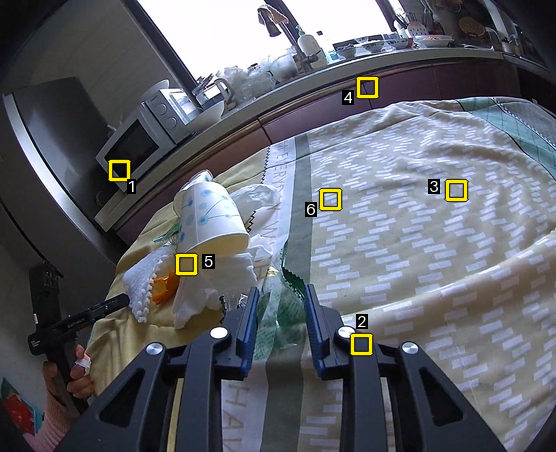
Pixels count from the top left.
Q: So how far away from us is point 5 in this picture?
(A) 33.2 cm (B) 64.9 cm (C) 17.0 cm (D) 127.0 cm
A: C
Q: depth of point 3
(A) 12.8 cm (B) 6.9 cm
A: A
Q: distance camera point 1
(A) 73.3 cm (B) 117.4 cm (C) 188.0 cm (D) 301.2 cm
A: A
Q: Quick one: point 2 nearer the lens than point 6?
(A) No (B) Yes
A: B
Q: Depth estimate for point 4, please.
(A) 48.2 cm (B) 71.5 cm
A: A
